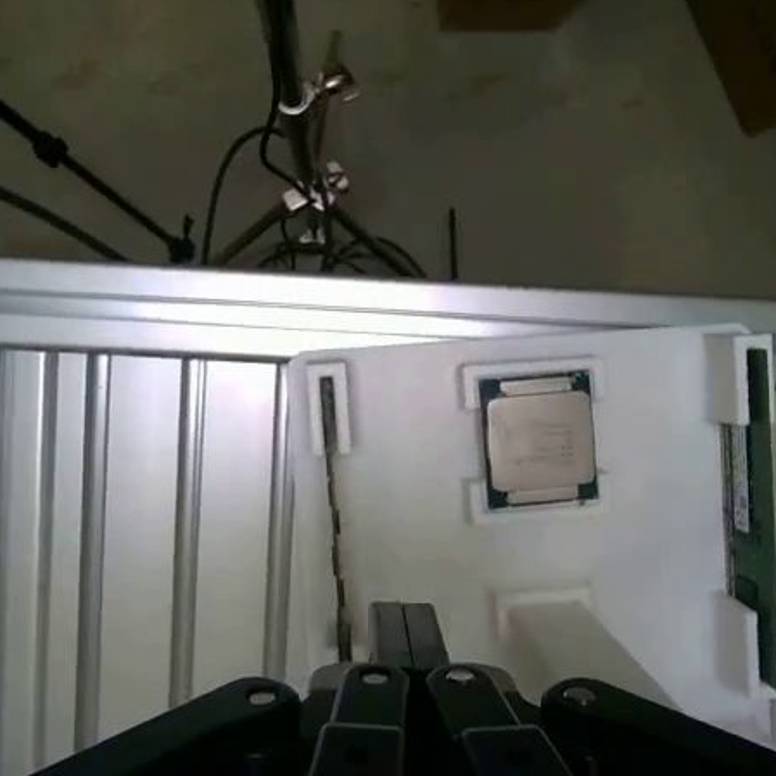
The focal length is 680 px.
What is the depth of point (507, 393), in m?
0.269
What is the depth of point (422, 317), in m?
0.289
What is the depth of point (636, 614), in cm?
28.4
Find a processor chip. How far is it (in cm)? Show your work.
Pixel: (536, 420)
Opposite edges: (534, 377), (543, 503)
Size in the image = √((543 − 534)² + (503 − 377)²) = 126 px
Real size ≈ 5.1 cm
Depth = focal length × real size ÷ size in the image = 680 × 5.1 ÷ 126 = 27.5 cm
